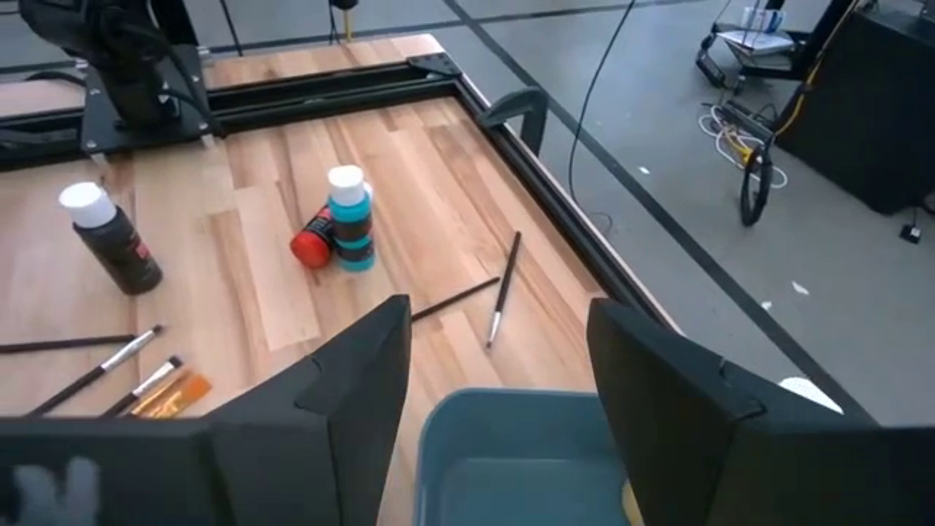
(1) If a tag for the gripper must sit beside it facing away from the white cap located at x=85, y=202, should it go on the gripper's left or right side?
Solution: right
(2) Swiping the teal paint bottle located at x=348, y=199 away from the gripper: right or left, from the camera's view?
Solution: left
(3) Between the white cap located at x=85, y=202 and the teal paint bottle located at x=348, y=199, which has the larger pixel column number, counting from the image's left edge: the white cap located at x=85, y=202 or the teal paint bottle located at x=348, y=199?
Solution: the teal paint bottle
